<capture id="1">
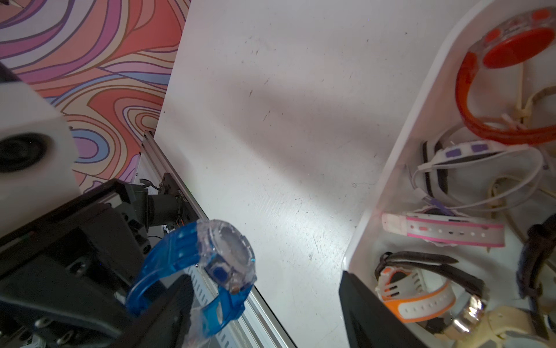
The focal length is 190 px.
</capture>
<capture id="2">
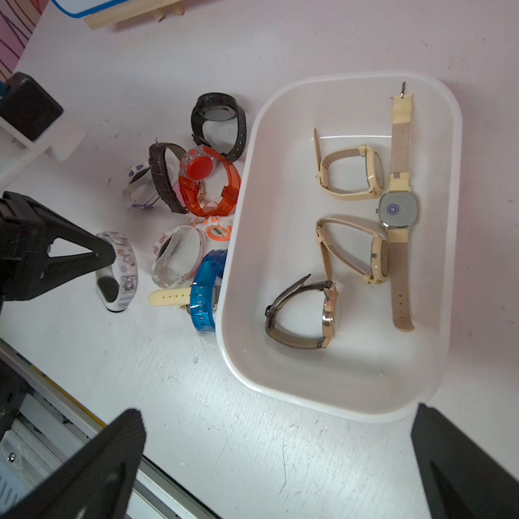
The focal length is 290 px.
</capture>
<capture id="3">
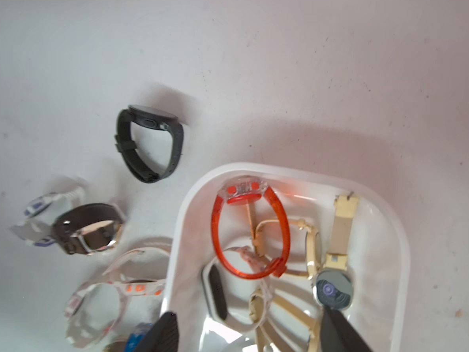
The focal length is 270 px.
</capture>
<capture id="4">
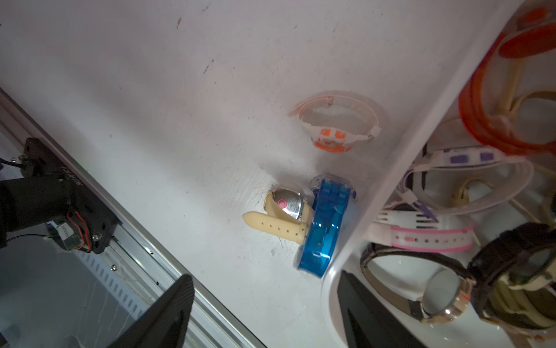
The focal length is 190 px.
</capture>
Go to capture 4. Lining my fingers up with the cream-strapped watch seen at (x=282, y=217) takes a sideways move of 1 centimeter right.
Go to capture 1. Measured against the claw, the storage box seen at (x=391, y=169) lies right.
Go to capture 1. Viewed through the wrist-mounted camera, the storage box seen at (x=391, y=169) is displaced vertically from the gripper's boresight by 2 centimeters up.
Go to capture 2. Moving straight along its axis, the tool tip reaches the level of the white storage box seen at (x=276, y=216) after 23 centimeters.
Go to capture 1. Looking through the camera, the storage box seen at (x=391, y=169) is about 16 centimeters away.
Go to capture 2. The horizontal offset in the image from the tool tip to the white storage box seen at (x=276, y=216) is 1 centimeter left.
